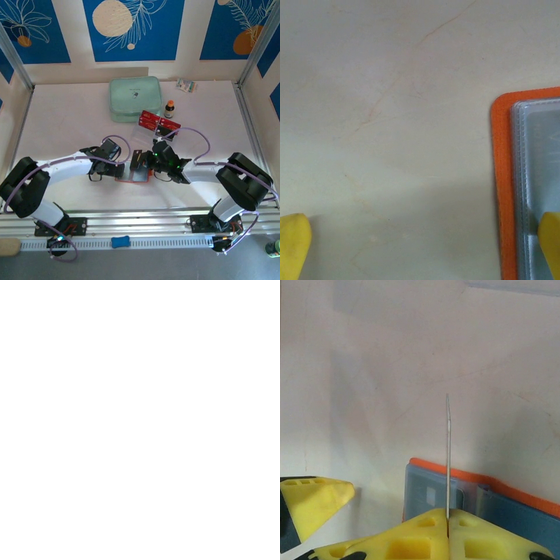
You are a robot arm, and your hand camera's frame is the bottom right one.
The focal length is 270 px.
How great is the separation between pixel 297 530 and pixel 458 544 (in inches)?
8.08

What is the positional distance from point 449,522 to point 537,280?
0.116 metres

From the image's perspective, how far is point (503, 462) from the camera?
13.3 cm

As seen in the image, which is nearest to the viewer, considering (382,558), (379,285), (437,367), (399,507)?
(382,558)

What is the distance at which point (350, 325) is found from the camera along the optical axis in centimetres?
30.0

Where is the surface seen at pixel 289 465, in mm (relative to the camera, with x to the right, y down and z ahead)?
(-236, 84, 501)

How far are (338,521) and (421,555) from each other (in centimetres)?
26.2

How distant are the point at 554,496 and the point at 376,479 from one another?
0.161 meters

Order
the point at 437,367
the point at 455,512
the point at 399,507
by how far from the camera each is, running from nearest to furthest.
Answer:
the point at 455,512
the point at 437,367
the point at 399,507

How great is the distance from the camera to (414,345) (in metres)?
0.201

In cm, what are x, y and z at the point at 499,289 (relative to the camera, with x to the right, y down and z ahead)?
(4.3, -7.0, 14.0)

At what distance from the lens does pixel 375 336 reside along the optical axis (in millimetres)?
251

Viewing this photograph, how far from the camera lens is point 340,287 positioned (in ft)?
1.069

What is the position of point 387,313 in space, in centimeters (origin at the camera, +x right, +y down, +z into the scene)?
(-2.8, -9.2, 23.5)

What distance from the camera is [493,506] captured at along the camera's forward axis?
5.03 inches

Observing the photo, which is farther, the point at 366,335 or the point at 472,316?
the point at 366,335

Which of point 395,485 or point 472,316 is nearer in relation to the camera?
point 472,316

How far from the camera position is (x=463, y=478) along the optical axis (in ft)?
0.495

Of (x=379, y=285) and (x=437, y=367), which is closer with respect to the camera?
(x=437, y=367)

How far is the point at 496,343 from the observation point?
0.460 feet

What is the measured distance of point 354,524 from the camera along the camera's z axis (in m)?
0.272

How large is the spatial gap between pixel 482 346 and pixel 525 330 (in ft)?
0.090
